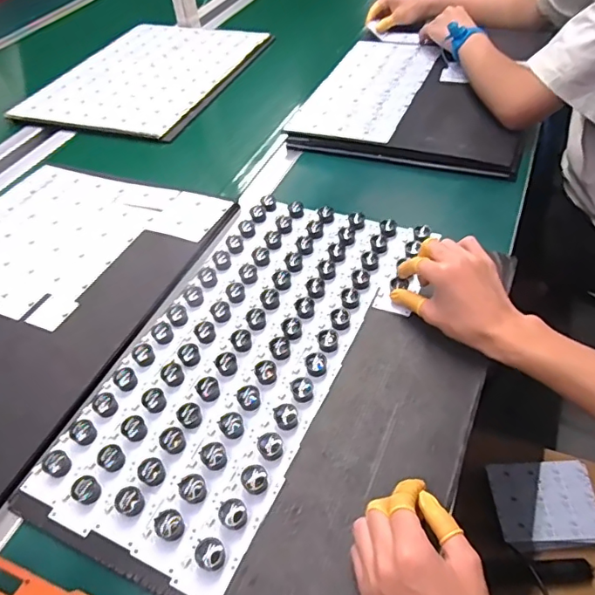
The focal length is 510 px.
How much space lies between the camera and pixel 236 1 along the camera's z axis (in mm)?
2192

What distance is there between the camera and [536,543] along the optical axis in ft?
2.802

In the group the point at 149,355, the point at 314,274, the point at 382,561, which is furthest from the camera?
the point at 314,274

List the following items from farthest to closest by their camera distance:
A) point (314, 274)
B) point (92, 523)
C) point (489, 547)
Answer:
point (489, 547)
point (314, 274)
point (92, 523)

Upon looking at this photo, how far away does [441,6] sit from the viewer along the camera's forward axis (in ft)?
3.274

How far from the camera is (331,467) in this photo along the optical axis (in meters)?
0.450

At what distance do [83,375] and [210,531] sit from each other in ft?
0.774

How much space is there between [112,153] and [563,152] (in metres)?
0.982

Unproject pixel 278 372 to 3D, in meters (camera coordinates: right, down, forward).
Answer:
(-0.019, 0.079, 0.524)

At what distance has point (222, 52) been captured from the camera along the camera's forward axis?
1.149 metres

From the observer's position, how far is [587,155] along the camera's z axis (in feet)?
2.644

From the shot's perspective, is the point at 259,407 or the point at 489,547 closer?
the point at 259,407

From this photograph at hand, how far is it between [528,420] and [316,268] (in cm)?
66.3

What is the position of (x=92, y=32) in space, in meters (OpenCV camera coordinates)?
(-0.858, -1.104, 2.165)

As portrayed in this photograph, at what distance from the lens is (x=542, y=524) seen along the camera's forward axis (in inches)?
34.31

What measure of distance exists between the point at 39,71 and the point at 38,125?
5.131 feet

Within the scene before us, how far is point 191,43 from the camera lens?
3.861 feet

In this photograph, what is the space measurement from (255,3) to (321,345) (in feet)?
6.984

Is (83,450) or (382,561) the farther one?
(83,450)

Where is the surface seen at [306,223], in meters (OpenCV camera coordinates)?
(0.013, -0.100, 0.695)

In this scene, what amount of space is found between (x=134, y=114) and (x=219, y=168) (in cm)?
44.2

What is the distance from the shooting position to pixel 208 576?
1.297 feet
